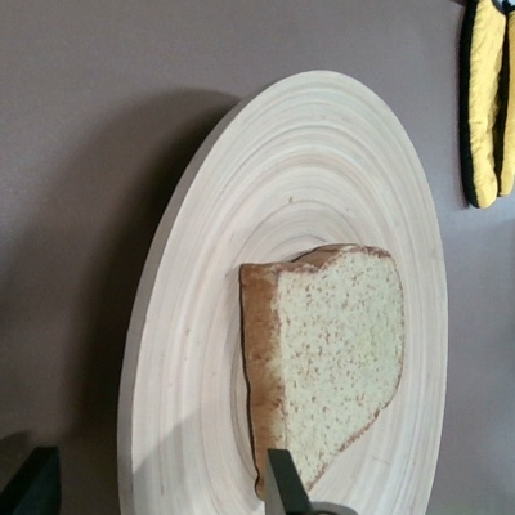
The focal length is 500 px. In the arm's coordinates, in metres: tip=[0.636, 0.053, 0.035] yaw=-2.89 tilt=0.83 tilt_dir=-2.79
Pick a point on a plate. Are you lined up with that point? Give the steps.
Plate: pixel (309, 165)
Going straight down, the gripper lands at: (153, 486)
Offset right in the image ~ 0.113 m
Offset up in the image ~ 0.128 m
Image right, in the arm's axes = (cos(yaw), sin(yaw)) = (cos(-2.89), sin(-2.89)) = (-0.969, -0.249)
Image up, in the arm's axes = (-sin(yaw), cos(yaw)) = (0.249, -0.969)
Move = offset right * image right + offset up * image up = 0.113 * (-0.969, -0.249) + 0.128 * (0.249, -0.969) = (-0.078, -0.152) m
Goal = tip + move = (0.636, 0.053) + (-0.078, -0.152) = (0.558, -0.099) m
Distance to move = sqrt((-0.078)**2 + (-0.152)**2) = 0.171 m
Lined up (within 0.02 m)? 0.171 >= 0.02, so no
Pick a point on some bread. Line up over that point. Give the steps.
Bread: pixel (323, 313)
Going straight down, the gripper lands at: (153, 486)
Offset right in the image ~ 0.118 m
Offset up in the image ~ 0.053 m
Image right, in the arm's axes = (cos(yaw), sin(yaw)) = (cos(-2.89), sin(-2.89)) = (-0.969, -0.249)
Image up, in the arm's axes = (-sin(yaw), cos(yaw)) = (0.249, -0.969)
Move = offset right * image right + offset up * image up = 0.118 * (-0.969, -0.249) + 0.053 * (0.249, -0.969) = (-0.101, -0.081) m
Goal = tip + move = (0.636, 0.053) + (-0.101, -0.081) = (0.535, -0.028) m
Distance to move = sqrt((-0.101)**2 + (-0.081)**2) = 0.129 m
Lined up before the move (within 0.02 m)? 0.129 >= 0.02, so no
